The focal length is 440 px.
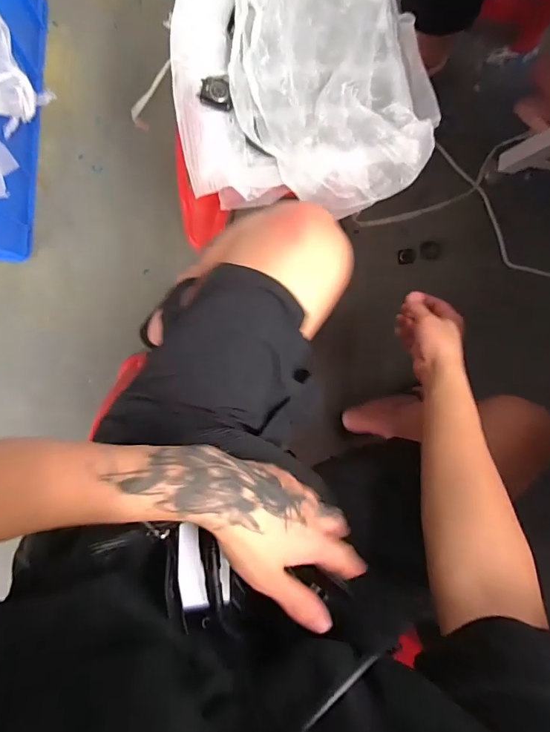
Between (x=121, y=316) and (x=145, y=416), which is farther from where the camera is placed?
(x=121, y=316)

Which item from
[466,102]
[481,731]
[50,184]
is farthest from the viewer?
[466,102]

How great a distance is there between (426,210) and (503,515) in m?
0.756

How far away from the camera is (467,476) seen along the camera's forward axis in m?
0.452

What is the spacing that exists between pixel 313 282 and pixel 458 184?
2.474ft

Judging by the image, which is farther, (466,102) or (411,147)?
(466,102)

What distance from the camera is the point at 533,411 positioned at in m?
0.564

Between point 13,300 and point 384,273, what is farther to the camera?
point 384,273

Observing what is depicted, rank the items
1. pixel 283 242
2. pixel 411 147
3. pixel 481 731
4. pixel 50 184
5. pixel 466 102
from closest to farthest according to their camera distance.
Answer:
pixel 481 731 → pixel 283 242 → pixel 411 147 → pixel 50 184 → pixel 466 102

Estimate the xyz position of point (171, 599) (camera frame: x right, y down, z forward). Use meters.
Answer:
(-0.080, 0.177, 0.347)

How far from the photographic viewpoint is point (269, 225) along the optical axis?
44.7 centimetres

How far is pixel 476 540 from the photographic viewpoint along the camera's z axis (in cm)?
41.6

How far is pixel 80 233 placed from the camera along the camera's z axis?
2.970 feet

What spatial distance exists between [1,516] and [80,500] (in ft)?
0.175

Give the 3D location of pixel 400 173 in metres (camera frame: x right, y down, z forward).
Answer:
(0.153, -0.239, 0.540)

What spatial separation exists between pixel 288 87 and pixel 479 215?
688mm

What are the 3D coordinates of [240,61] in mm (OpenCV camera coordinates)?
(-42, -364, 504)

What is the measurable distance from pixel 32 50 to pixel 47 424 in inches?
29.55

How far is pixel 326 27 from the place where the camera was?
52.2cm

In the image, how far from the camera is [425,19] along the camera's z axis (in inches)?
28.87

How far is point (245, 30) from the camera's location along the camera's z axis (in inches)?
19.57

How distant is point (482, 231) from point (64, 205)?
92.3cm

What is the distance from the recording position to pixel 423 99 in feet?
1.884
